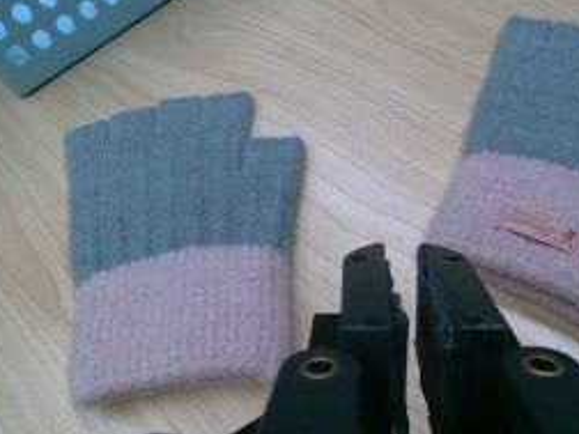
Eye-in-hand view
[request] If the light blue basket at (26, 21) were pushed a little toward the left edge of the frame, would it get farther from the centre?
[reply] yes
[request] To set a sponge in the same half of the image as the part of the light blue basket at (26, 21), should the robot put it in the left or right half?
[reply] left
